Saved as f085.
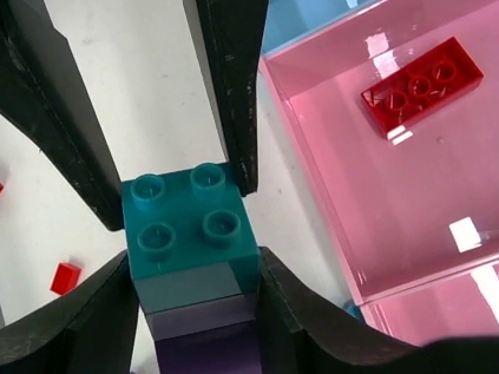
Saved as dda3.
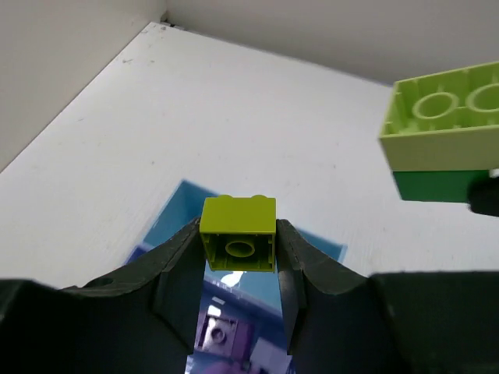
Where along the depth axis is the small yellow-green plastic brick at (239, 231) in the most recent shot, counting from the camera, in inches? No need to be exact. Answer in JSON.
{"answer_in": 5}
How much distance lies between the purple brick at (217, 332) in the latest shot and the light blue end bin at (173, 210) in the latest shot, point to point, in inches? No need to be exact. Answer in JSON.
{"answer_in": 5}
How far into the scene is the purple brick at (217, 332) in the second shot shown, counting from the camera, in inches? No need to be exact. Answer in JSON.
{"answer_in": 11}
